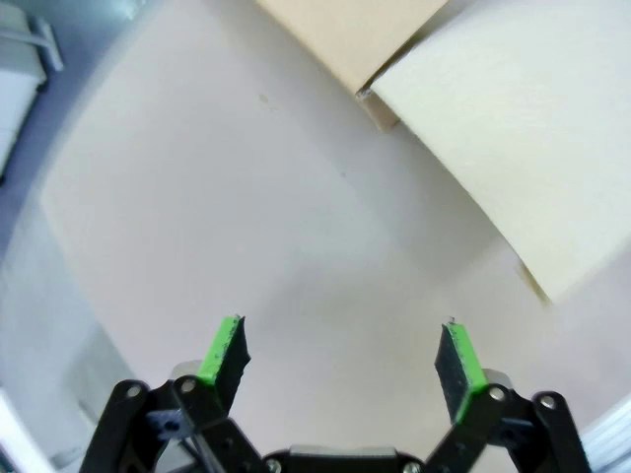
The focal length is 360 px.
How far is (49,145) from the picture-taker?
4.977ft

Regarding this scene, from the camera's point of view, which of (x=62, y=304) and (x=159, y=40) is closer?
(x=159, y=40)

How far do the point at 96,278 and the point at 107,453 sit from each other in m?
0.37

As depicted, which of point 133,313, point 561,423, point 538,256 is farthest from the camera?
point 133,313

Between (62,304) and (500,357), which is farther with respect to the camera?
(62,304)

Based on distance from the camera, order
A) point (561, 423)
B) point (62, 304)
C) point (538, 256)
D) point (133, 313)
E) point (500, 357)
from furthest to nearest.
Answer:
point (62, 304)
point (133, 313)
point (500, 357)
point (538, 256)
point (561, 423)

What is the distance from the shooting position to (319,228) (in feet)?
0.93

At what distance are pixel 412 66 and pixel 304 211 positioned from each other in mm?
161

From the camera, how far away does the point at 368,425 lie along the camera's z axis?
0.30 meters

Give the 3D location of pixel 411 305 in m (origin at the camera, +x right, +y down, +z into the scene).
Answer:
(0.075, 0.050, 0.272)

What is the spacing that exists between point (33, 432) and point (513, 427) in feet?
11.56

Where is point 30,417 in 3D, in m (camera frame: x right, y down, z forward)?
(-2.350, 1.441, 1.988)

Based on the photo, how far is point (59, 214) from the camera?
37.3 centimetres

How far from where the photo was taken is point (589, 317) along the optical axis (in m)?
0.23

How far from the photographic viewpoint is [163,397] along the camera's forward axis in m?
0.10

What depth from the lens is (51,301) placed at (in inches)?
63.49

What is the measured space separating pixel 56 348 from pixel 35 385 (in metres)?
0.66

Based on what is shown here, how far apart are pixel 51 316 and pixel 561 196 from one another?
2257 millimetres

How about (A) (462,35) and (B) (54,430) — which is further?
(B) (54,430)

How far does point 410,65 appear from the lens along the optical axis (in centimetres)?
14.1

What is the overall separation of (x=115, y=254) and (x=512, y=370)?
16.00 inches

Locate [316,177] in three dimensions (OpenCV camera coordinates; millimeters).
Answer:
(1, -50, 277)

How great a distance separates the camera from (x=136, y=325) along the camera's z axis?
1.174 ft
